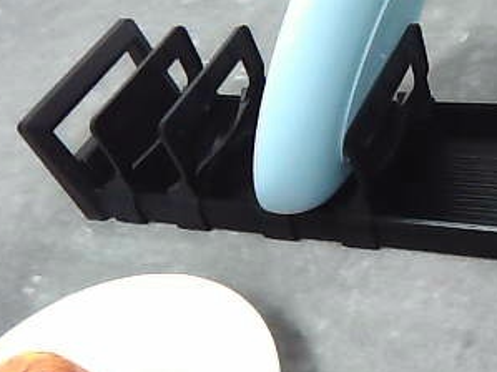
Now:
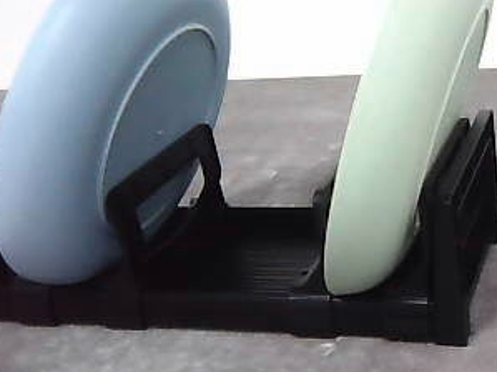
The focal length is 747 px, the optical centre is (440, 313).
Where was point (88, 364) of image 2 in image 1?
[338, 288]
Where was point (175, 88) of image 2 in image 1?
[397, 12]
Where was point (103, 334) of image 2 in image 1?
[342, 253]
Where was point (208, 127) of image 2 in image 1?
[417, 24]
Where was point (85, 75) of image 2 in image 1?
[335, 51]
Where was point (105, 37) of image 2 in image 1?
[350, 6]
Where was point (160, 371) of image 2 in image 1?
[402, 300]
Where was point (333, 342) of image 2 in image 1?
out of view
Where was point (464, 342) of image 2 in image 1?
out of view
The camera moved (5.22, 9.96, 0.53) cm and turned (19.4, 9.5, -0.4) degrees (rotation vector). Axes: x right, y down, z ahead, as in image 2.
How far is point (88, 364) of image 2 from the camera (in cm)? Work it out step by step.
Match in image 1: (338, 288)
Lens distortion: small
With the camera's turn undone = (338, 288) rotated by (-19.4, -9.5, 0.4) degrees = (197, 552)
Shift in y = 552 - 364 = 188 px
Pixels from centre = 552 - 313 = 239 px
Depth = (focal length * move down - pixels from centre * move ahead) / shift = (747 * 9.96 - 239 * 0.53) / 188 = (7440.12 - 126.67) / 188 = 7313.45 / 188 = 38.9 cm
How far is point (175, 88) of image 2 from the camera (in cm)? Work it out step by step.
Match in image 1: (397, 12)
Lens distortion: small
With the camera's turn undone = (397, 12) rotated by (-19.4, -9.5, 0.4) degrees = (278, 276)
Shift in y = 276 - 88 = 188 px
Pixels from centre = 276 - 313 = -37 px
Depth = (focal length * move down - pixels from centre * move ahead) / shift = (747 * 9.96 - (-37) * 0.53) / 188 = (7440.12 - (-19.61)) / 188 = 7459.73 / 188 = 39.7 cm
